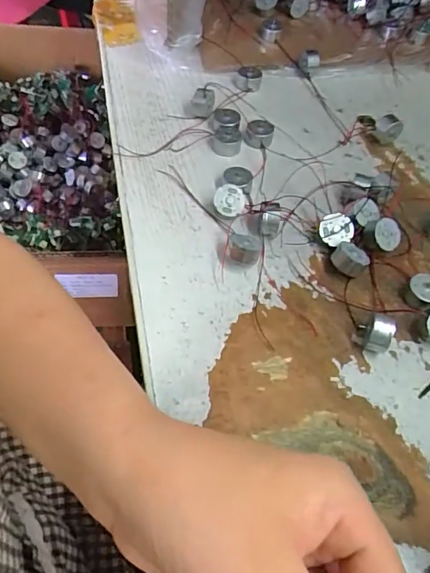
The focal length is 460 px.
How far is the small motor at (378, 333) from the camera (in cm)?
28.7
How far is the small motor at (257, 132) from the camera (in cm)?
39.7
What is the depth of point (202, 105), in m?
0.403
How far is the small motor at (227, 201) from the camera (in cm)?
34.6
